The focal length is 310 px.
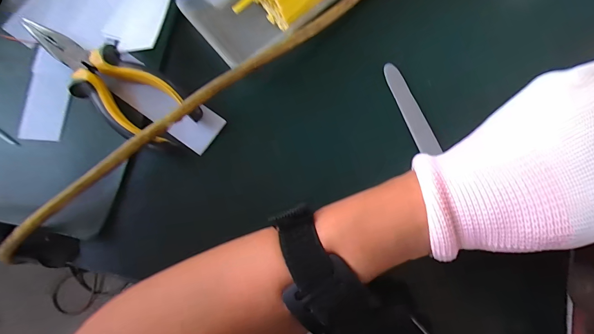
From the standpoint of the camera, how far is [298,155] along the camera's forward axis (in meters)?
0.29

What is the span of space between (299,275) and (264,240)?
1.10 inches

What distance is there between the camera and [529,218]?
0.13m

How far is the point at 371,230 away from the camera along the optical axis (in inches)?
5.96

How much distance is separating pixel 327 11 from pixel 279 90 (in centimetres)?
7.4

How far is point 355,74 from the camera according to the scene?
0.30 metres

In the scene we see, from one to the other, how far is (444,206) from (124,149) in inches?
7.88

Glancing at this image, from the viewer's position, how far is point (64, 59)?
0.769 feet

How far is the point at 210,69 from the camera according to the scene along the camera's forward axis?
257mm

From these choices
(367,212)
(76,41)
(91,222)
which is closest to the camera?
(367,212)

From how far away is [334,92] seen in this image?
0.973ft

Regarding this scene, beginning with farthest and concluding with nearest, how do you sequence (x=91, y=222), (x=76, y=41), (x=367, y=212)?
(x=76, y=41) > (x=91, y=222) > (x=367, y=212)

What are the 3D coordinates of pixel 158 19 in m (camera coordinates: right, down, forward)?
(-0.111, -0.118, 0.250)

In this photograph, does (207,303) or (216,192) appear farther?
(216,192)

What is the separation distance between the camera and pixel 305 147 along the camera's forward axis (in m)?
0.29

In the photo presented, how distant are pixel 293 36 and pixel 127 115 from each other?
140 mm

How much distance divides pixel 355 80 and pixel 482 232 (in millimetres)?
195

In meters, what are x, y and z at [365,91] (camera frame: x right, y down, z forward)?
(0.066, -0.073, 0.302)

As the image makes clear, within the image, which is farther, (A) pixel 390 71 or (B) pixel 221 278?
(A) pixel 390 71

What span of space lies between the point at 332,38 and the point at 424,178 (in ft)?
0.58

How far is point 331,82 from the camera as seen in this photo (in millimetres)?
293

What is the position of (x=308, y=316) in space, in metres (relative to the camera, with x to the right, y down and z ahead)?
(0.005, 0.073, 0.153)

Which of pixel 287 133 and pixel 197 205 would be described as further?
pixel 287 133
